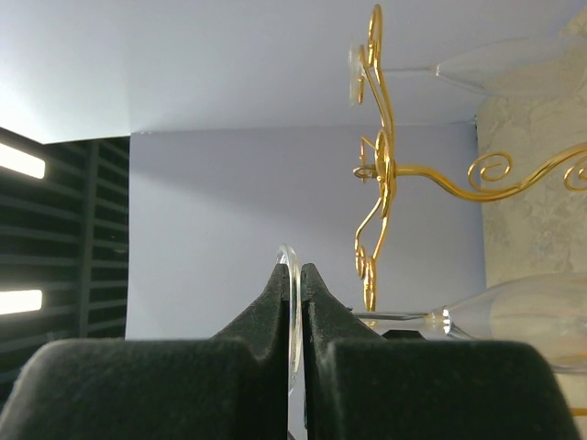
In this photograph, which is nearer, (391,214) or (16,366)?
(391,214)

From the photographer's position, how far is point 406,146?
0.96 metres

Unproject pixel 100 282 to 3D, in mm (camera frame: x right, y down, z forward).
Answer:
(-1497, 435, 2681)

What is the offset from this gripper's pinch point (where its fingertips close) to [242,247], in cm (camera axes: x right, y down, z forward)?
(-15.2, 4.4, 82.1)

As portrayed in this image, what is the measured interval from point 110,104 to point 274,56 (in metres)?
0.45

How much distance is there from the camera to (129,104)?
2.808 feet

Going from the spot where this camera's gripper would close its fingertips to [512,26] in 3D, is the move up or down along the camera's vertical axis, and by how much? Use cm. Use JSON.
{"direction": "up", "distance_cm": 33.4}

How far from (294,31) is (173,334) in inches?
31.10

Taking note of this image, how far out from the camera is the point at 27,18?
1.829 feet

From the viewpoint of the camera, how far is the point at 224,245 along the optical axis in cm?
97.6

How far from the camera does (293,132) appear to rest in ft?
3.24

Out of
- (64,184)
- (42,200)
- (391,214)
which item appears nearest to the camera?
(391,214)

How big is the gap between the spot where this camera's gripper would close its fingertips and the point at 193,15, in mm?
548

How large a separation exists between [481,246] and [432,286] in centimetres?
16.2

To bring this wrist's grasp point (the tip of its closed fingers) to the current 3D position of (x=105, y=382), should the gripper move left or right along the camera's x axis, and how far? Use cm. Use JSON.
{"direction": "left", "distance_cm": 1.6}

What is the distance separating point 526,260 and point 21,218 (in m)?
2.47

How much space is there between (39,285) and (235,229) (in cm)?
186.1

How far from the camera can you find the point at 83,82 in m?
0.75

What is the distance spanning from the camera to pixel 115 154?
2.94 metres

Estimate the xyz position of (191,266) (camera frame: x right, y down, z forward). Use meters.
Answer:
(-0.295, 0.113, 0.979)

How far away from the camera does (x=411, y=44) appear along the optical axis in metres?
0.62

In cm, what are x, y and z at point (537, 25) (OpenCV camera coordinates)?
(37.8, -31.7, 56.4)

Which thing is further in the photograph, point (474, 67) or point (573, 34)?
point (474, 67)

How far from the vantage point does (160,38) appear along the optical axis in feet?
1.98

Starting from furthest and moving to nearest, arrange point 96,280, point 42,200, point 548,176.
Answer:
point 96,280
point 42,200
point 548,176

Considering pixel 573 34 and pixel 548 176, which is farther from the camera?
pixel 548 176

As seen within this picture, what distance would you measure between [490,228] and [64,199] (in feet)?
8.38
